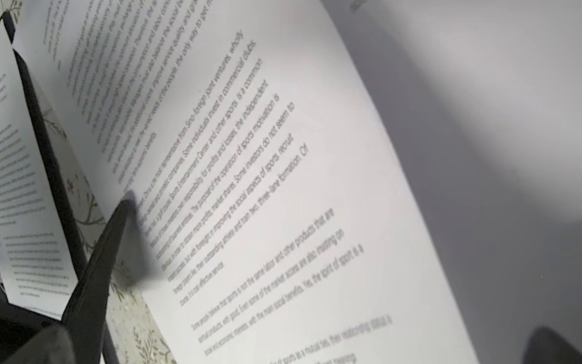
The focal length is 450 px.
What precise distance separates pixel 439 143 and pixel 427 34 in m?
0.03

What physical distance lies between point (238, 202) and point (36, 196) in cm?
23.9

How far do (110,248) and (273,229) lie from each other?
0.11 meters

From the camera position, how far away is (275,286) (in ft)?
0.61

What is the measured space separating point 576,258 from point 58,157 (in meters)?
0.30

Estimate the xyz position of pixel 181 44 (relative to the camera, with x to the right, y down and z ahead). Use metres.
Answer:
(-0.045, -0.053, 0.179)

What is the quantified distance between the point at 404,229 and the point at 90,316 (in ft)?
0.54

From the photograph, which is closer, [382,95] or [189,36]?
[382,95]

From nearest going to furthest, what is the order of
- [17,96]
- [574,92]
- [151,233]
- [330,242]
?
[574,92], [330,242], [151,233], [17,96]

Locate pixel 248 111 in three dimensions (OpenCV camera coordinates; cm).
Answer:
(-1.6, -2.5, 16.5)

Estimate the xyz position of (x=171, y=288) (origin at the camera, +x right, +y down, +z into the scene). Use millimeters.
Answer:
(-62, 49, 250)

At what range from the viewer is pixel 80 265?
1.077 ft

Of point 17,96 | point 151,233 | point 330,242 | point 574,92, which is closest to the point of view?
point 574,92

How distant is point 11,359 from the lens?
0.09 meters

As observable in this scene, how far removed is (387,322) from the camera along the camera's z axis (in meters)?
0.15

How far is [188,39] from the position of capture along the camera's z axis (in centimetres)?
17.5

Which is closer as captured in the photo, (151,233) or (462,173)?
(462,173)

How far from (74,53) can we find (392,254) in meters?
0.20

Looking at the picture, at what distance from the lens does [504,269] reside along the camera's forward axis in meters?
0.12

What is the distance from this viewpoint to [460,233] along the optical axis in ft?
0.41

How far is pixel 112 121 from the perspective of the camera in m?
0.24

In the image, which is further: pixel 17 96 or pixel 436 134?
pixel 17 96

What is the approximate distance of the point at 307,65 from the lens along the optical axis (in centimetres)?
13.9
